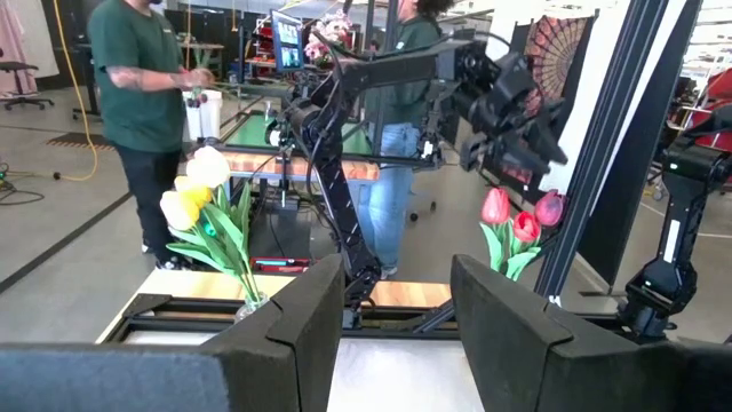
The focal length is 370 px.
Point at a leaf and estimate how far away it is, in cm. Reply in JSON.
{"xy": [499, 258], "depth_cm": 54.1}
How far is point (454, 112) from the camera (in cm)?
60.7
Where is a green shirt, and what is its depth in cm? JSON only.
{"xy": [130, 40], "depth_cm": 140.4}
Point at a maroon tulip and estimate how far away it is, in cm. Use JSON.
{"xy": [496, 211], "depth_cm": 49.5}
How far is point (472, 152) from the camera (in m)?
0.518
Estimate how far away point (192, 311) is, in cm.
67.9
